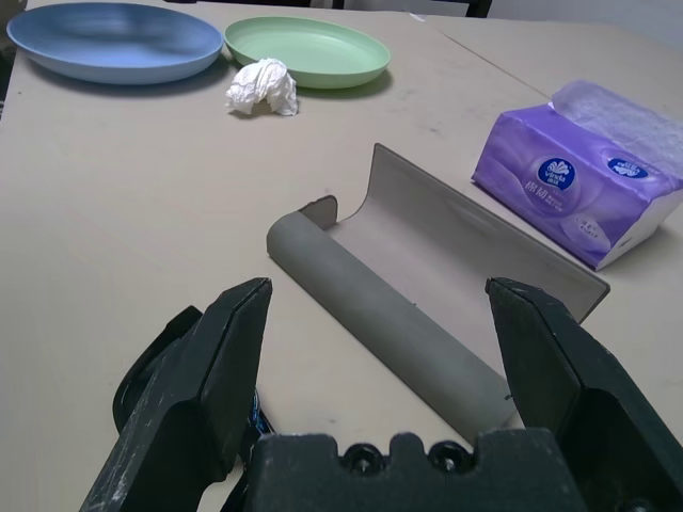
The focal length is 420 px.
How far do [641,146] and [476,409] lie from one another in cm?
22.9

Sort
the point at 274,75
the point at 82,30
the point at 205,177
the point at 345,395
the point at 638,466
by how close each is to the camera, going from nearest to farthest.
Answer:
the point at 638,466
the point at 345,395
the point at 205,177
the point at 274,75
the point at 82,30

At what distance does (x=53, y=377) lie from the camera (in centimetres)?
17.0

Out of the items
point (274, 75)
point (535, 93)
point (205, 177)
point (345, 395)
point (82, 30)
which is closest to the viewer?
point (345, 395)

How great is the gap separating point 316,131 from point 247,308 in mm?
293

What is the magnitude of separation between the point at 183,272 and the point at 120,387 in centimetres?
7.2

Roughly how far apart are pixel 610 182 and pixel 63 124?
382 millimetres

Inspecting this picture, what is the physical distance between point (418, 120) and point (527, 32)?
1.937ft

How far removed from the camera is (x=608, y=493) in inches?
2.85

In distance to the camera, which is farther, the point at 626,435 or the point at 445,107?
the point at 445,107

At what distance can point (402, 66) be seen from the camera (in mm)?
540

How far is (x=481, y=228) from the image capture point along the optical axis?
0.233 meters

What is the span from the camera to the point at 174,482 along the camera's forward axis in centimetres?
7.3

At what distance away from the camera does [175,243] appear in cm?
23.9

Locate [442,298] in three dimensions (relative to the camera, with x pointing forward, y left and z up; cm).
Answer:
(24.1, -6.1, -2.4)

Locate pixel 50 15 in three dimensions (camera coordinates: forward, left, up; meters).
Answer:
(0.420, 0.287, 0.244)

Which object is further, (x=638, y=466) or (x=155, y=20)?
(x=155, y=20)

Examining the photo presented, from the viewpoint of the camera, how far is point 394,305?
19.9 cm

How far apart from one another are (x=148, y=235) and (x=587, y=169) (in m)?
0.276

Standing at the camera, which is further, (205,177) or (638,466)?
(205,177)

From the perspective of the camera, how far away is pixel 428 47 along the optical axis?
628mm

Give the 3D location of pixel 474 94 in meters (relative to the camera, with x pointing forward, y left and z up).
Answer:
(0.509, -0.169, 0.198)

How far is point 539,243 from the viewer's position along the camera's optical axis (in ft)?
0.697
